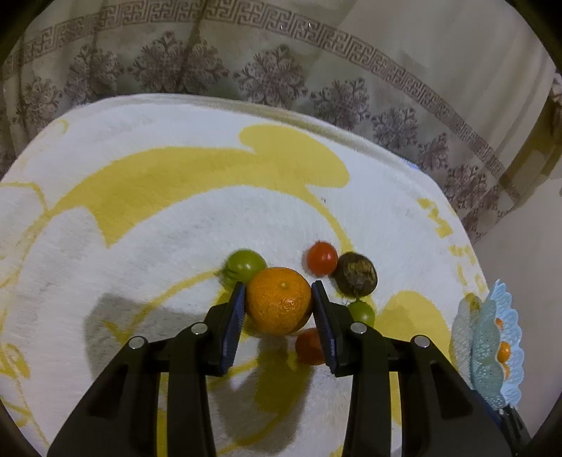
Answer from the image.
How wide is the red tomato at column 320, row 256, so I know how far to open the claw? Answer in a sentence.
Answer: A gripper closing on the red tomato at column 320, row 256 needs an opening of about 1.0 inches.
Judging by the image, how wide do you think the orange at column 278, row 294 is? Answer in a sentence.
Answer: To grasp the orange at column 278, row 294, the gripper must open about 1.4 inches.
Which is closest to the camera between the orange at column 278, row 294 and the red tomato at column 320, row 256? Answer in a sentence.
Answer: Out of the orange at column 278, row 294 and the red tomato at column 320, row 256, closest to the camera is the orange.
If you stretched a string from the green tomato at column 242, row 264 straight to the red tomato at column 320, row 256, how long would it be? Answer in a sentence.
Answer: Measured in 3D, the distance from the green tomato at column 242, row 264 to the red tomato at column 320, row 256 is 2.5 inches.
